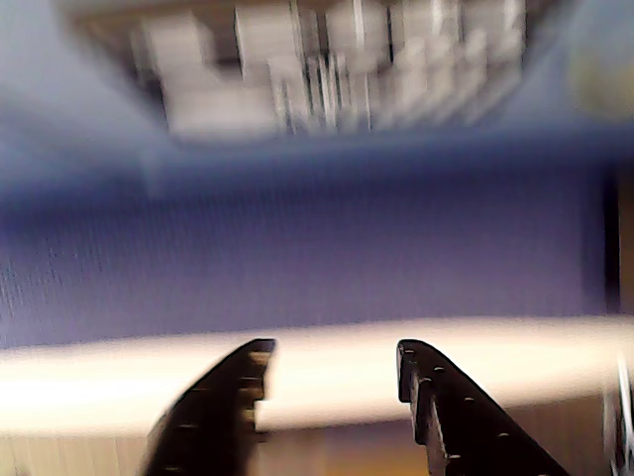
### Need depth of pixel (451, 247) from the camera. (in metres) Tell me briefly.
The estimated depth of pixel (451, 247) from the camera is 0.449 m.

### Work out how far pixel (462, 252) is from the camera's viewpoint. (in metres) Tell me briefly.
From the lens, pixel (462, 252) is about 0.449 m away.

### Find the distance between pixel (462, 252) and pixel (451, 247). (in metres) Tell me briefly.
The distance of pixel (462, 252) from pixel (451, 247) is about 0.008 m.

